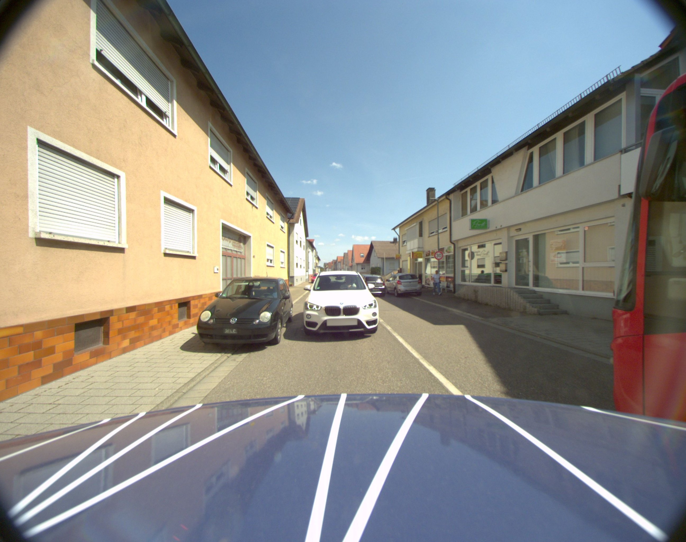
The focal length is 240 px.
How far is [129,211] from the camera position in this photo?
4670 millimetres

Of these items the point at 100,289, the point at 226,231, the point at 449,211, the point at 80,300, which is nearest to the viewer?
the point at 80,300

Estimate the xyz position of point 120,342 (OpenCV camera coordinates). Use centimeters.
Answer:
(-406, 123, 436)

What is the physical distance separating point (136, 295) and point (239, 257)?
6219 millimetres

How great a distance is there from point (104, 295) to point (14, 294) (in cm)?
117

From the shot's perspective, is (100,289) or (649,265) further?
(649,265)

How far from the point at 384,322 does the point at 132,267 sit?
6.64 m

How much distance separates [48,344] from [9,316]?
1.80 ft

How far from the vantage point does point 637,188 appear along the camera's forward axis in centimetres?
705

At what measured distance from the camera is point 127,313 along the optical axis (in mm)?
4600

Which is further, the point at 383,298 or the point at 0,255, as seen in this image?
the point at 383,298

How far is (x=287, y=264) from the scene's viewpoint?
2157 centimetres

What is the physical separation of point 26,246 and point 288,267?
1887 centimetres

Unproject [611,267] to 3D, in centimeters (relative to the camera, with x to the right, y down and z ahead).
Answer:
(829, -20, 747)

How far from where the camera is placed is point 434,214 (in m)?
19.0

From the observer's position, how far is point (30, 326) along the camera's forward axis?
312 cm

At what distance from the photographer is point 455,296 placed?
13.8 meters

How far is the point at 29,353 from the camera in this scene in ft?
10.0

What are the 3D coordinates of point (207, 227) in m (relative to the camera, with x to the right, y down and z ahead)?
(-4.32, -1.45, 7.59)

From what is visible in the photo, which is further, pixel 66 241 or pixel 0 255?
pixel 66 241

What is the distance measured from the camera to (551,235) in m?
9.06

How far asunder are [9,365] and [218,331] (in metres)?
2.29

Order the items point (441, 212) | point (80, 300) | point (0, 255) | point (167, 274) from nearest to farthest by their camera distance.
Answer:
1. point (0, 255)
2. point (80, 300)
3. point (167, 274)
4. point (441, 212)
